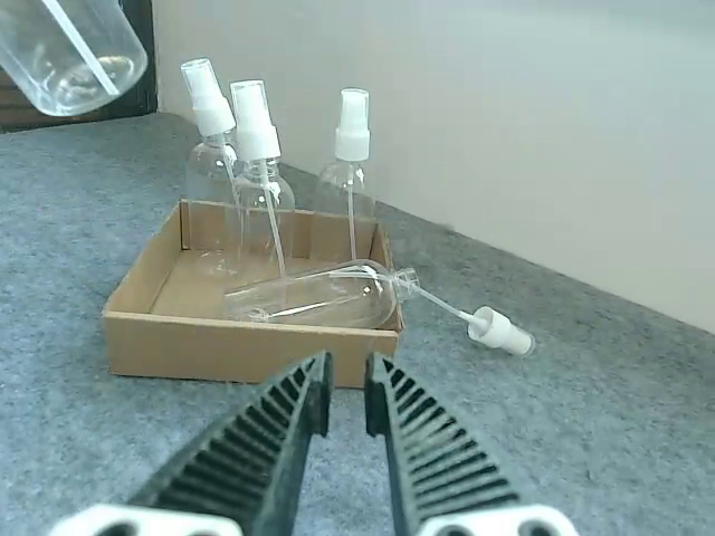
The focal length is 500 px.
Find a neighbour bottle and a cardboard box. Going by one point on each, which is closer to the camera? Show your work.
Neighbour bottle: pixel (212, 164), depth ≈ 32.9 cm
Cardboard box: pixel (164, 328), depth ≈ 25.4 cm
Comparison: 25.4 < 32.9
Closer to the camera: cardboard box
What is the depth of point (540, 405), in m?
0.30
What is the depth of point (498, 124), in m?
0.44
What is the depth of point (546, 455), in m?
0.27
